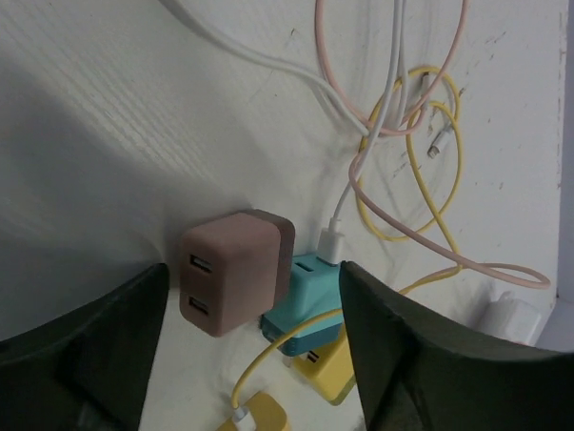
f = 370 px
Q1. does the plug at [236, 256] fall within 2 inches of gripper tips
(1) No (2) Yes
A1. (2)

